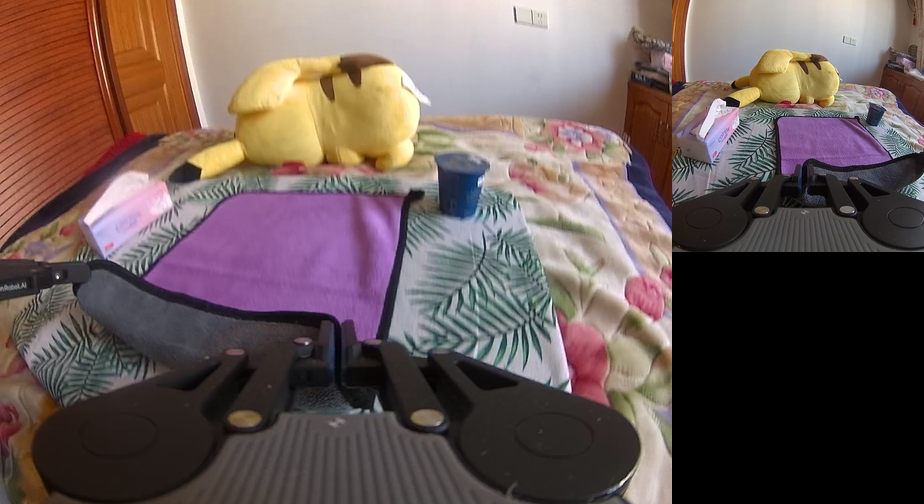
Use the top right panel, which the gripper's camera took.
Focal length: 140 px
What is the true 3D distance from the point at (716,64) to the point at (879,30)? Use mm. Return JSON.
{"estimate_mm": 1862}
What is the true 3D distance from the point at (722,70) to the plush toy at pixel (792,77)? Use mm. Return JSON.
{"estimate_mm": 1184}
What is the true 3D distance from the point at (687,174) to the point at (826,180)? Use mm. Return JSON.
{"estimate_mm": 246}
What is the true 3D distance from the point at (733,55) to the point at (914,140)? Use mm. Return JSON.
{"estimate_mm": 1589}
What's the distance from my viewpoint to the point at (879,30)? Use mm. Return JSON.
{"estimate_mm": 1223}
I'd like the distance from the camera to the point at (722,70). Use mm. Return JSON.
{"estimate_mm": 1297}
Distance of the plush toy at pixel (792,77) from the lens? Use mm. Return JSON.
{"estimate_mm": 513}
